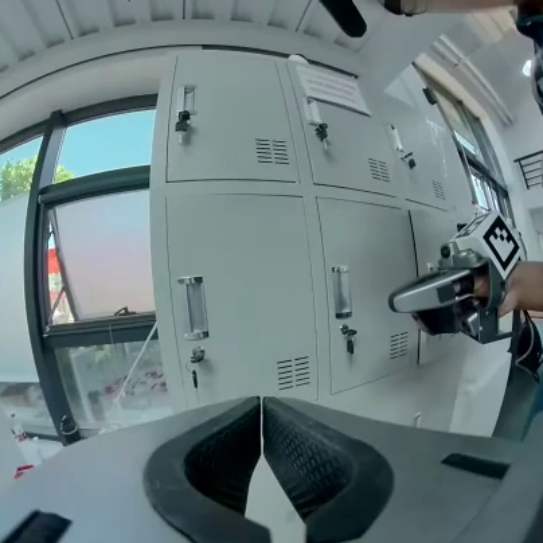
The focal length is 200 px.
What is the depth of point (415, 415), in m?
0.490
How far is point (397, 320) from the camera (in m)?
0.453
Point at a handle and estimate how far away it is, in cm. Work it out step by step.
Pixel: (195, 293)
Edges: (190, 278), (196, 339)
Size in the image = √((196 - 190)² + (339 - 278)²) = 61 px
Physical size ≈ 10.8 cm
Distance from the camera = focal length · physical size / size in the image = 200 · 10.8 / 61 = 35.4 cm
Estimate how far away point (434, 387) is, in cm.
51.0
